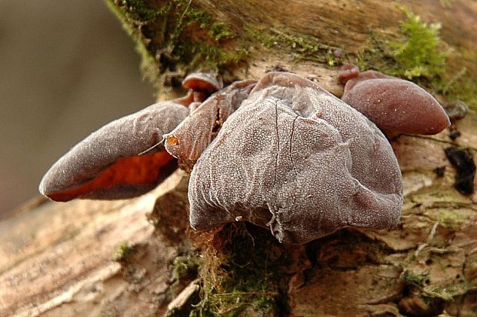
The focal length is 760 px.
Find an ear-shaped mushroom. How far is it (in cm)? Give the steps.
Location: (297, 165)
Edges: (198, 162), (398, 169)
Span in pixels = sqrt((398 - 198)^2 + (169 - 162)^2) = 200 px
Real span: about 4.6 cm
Distance from the camera = focal length * real span / span in pixels = 760 * 4.6 / 200 = 17.5 cm
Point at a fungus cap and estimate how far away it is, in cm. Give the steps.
Location: (118, 158)
Edges: (47, 196), (187, 115)
Span in pixels = sqrt((187 - 47)^2 + (196 - 115)^2) = 162 px
Real span: about 4.1 cm
Distance from the camera = focal length * real span / span in pixels = 760 * 4.1 / 162 = 19.2 cm
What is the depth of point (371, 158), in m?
0.181
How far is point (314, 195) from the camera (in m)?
0.169
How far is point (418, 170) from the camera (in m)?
0.205
